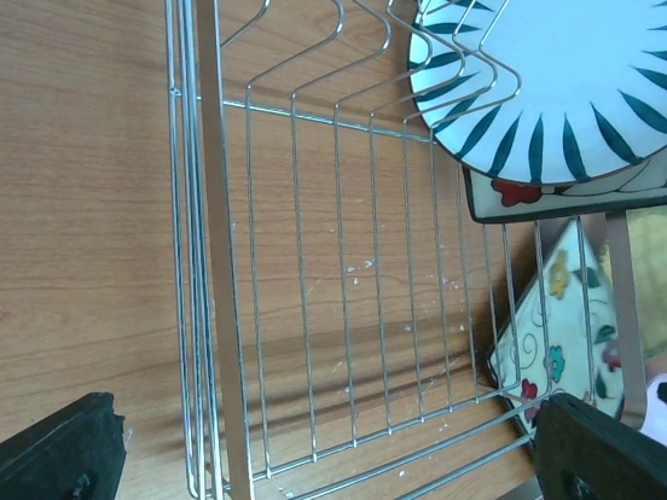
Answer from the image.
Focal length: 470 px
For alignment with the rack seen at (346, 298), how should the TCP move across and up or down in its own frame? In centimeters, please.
The sideways and vertical offset from the gripper's axis to the rack seen at (346, 298) is 1.2 centimeters to the right and 8.8 centimeters down.
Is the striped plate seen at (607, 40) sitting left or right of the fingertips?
It's right for the striped plate seen at (607, 40).
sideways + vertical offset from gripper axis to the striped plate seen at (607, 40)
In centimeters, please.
Move the gripper 17.6 centimeters to the right and 7.0 centimeters up.
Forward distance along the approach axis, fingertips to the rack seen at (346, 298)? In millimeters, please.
201 millimeters more.
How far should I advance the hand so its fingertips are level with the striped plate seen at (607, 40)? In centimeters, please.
25.5 centimeters or so.
